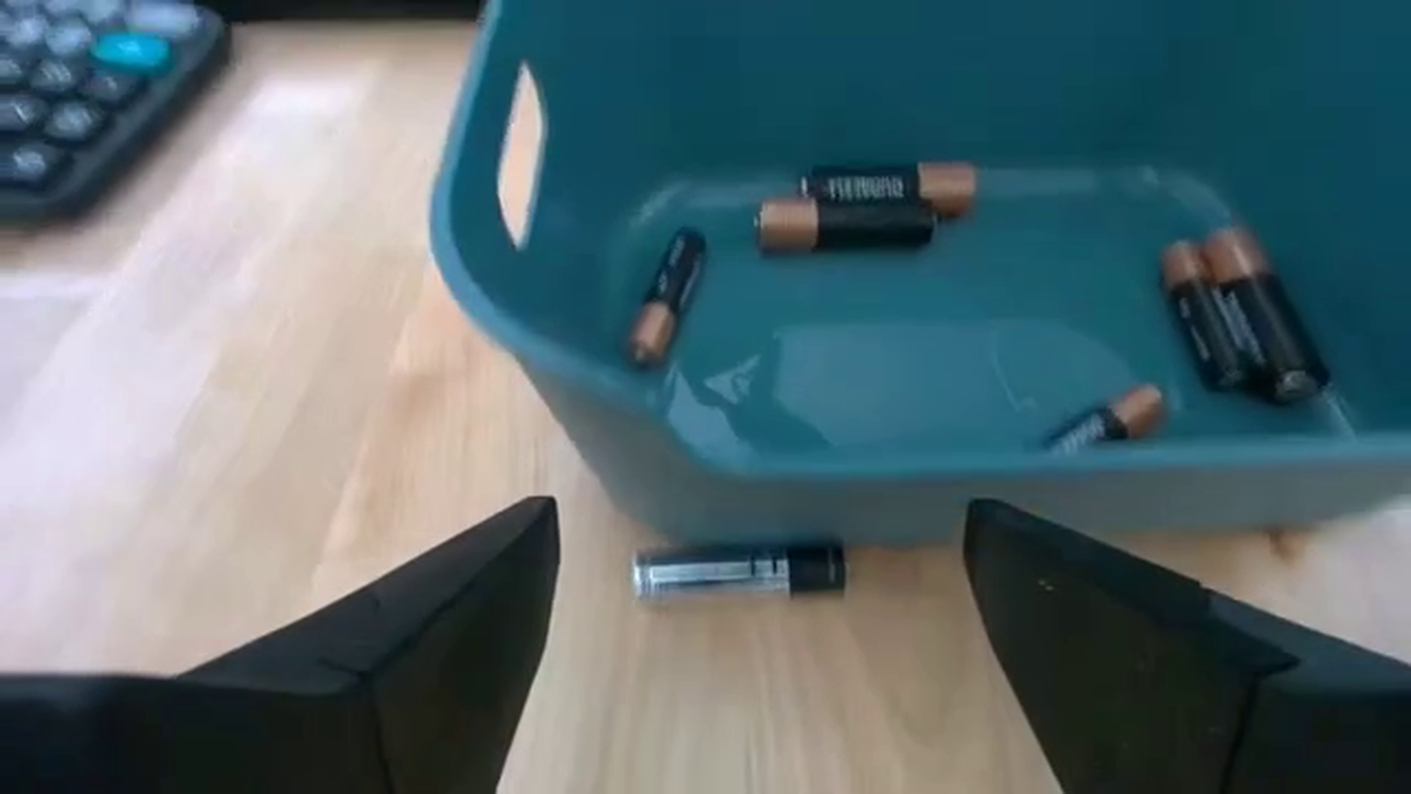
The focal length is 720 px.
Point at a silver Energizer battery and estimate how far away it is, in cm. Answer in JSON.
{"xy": [677, 572], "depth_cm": 13.9}
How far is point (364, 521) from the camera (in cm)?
14.6
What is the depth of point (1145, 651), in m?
0.070
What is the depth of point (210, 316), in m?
0.178
